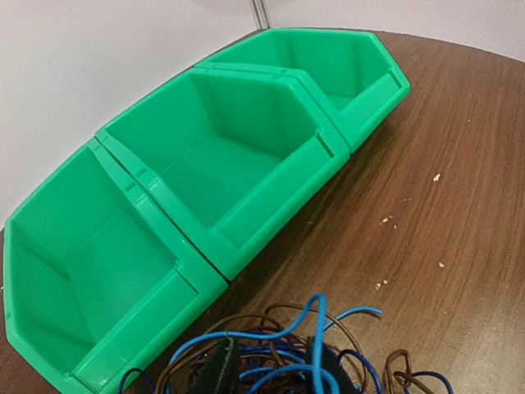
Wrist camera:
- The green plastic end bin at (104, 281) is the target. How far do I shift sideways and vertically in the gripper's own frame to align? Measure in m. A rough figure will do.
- 0.14 m left; 0.05 m down.
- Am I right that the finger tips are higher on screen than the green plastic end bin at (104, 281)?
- No.
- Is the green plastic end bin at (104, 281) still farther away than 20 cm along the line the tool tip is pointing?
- No.
